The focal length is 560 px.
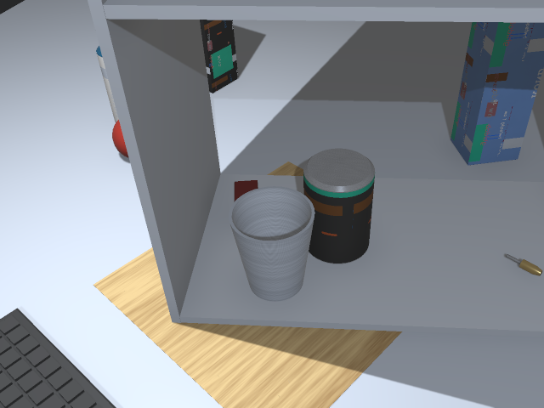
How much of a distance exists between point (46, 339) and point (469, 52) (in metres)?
0.598

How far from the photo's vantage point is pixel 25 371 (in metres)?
0.530

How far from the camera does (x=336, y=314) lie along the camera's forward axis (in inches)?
22.39

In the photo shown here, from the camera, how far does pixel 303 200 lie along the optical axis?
563 millimetres

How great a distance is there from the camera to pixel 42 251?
67.7 cm

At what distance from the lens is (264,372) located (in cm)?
53.2

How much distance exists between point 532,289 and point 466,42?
0.639 m

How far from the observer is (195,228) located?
2.081 ft

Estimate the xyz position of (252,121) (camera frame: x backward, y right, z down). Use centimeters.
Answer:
(-87.7, -3.1, -12.8)

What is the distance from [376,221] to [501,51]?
0.252 metres

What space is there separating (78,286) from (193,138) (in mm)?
207

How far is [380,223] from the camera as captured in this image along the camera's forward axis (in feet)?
2.192

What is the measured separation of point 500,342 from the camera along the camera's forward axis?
0.542 m

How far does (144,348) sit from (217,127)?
15.94 inches

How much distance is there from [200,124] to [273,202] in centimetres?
13.3

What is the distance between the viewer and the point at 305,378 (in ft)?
1.721

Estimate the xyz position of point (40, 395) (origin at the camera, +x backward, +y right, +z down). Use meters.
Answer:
(-0.510, -0.205, 0.170)

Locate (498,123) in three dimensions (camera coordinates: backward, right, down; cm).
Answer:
(-72.5, 29.8, -10.6)
